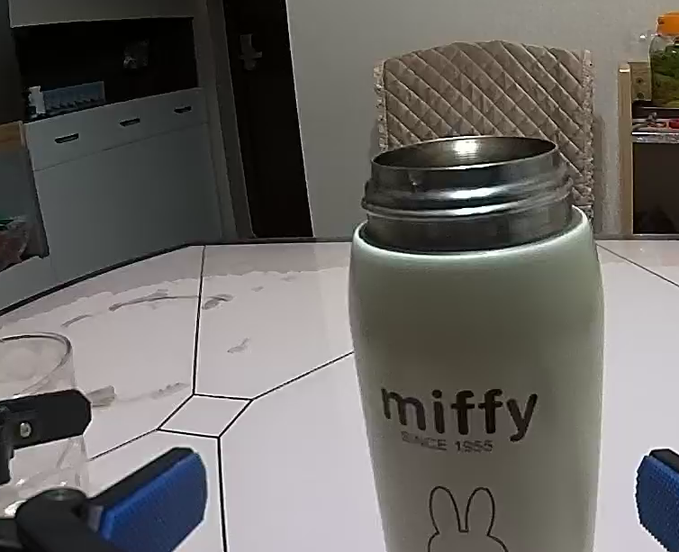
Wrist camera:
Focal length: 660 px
- i need the depth for the point at (429, 254)
- 14.7 cm
- i need the depth for the point at (520, 294)
- 14.1 cm
- i need the depth for the point at (248, 51)
- 320.6 cm
- i need the depth for the point at (91, 242)
- 255.2 cm
- i need the depth for the point at (218, 432)
- 37.7 cm
- i need the depth for the point at (32, 446)
- 23.2 cm
